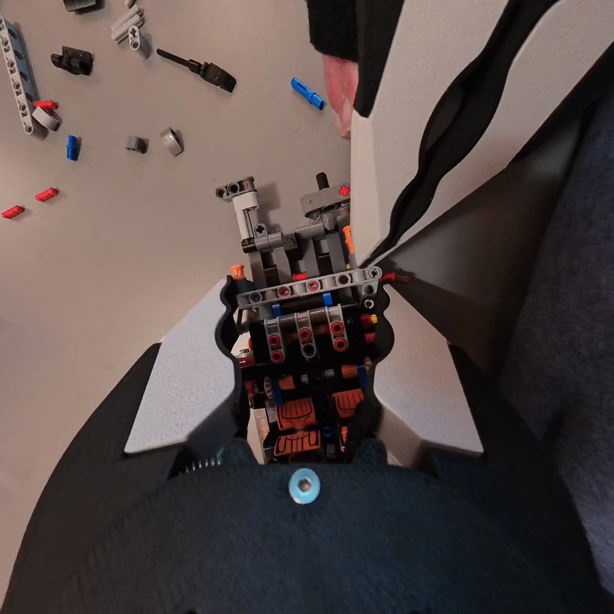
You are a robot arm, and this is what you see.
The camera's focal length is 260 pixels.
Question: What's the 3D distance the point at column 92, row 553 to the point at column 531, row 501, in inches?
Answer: 3.1

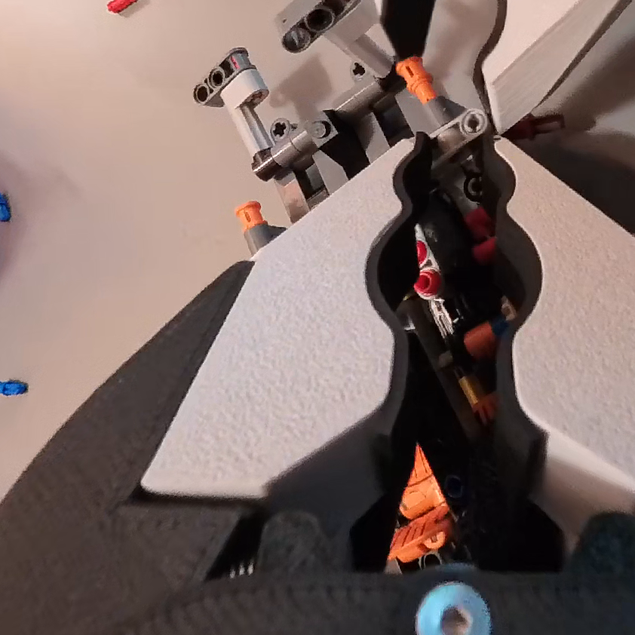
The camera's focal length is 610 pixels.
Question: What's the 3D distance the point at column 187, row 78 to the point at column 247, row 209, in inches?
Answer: 3.7

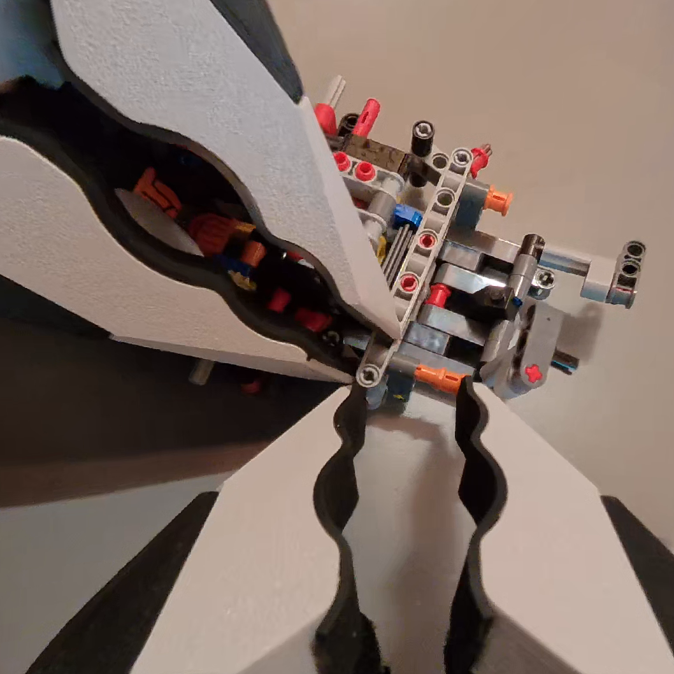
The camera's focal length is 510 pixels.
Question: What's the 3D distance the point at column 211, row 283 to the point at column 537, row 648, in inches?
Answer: 4.0

